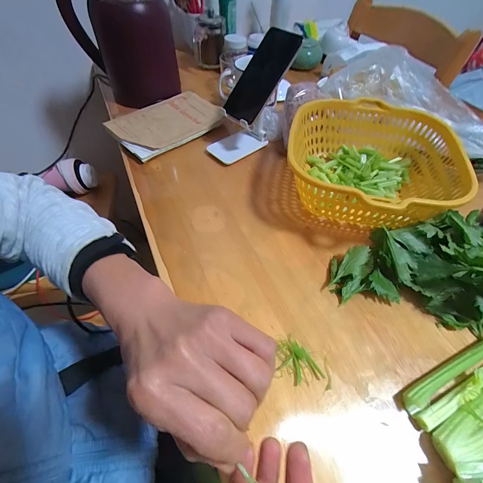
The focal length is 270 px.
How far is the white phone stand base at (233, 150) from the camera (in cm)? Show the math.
Edge pixels: (219, 161), (266, 140)
Real size ≈ 9.7 cm
Size in pixels = sqrt((266 - 219)^2 + (161 - 140)^2) = 51 px
Distance = focal length * real size / size in pixels = 270 * 9.7 / 51 = 51.4 cm
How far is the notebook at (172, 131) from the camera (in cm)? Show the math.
Edge pixels: (120, 143), (217, 105)
Real size ≈ 20.6 cm
Size in pixels = sqrt((217 - 120)^2 + (143 - 105)^2) = 104 px
Distance = focal length * real size / size in pixels = 270 * 20.6 / 104 = 53.5 cm
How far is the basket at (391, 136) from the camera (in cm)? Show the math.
Edge pixels: (288, 165), (472, 165)
Real size ≈ 27.6 cm
Size in pixels = 472 - 288 = 184 px
Distance = focal length * real size / size in pixels = 270 * 27.6 / 184 = 40.5 cm
